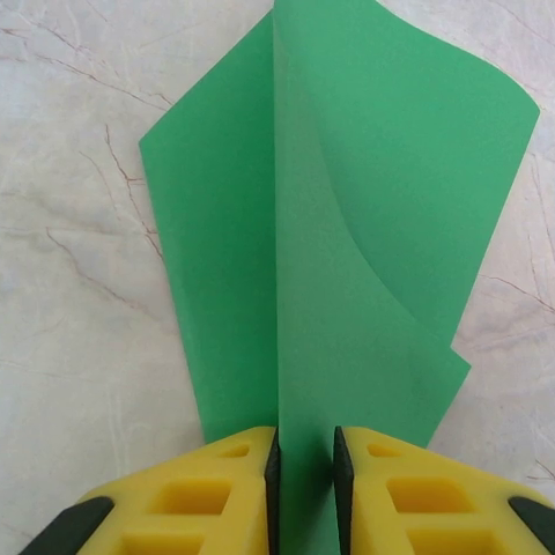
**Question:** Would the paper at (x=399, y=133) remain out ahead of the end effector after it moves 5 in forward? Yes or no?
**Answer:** no

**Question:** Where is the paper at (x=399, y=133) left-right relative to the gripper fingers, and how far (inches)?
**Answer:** My estimate is 1.1 in right.

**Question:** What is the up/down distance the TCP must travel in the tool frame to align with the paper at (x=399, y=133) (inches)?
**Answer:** Target offset 2.0 in up.

